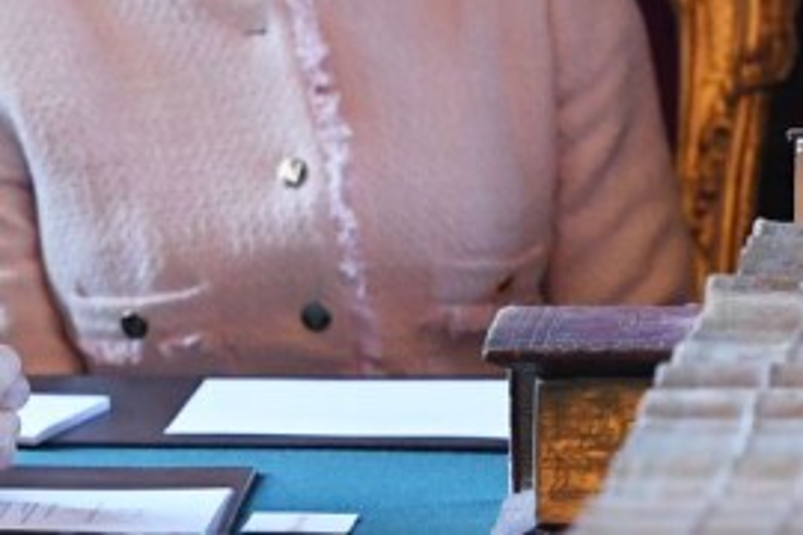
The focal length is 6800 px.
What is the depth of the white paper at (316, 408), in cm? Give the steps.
Endpoints: (179, 410), (510, 414)
Physical span ~ 25.0 cm
Span in the image = sqrt((510 - 179)**2 + (414 - 410)**2) = 331 px
Distance from the camera = focal length * physical span / span in the image = 6800 * 25.0 / 331 = 513.6 cm
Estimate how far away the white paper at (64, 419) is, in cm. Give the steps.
Endpoints: (20, 410), (108, 410)
Physical span ~ 6.6 cm
Span in the image = 108 - 20 = 88 px
Distance from the camera = focal length * physical span / span in the image = 6800 * 6.6 / 88 = 510.0 cm
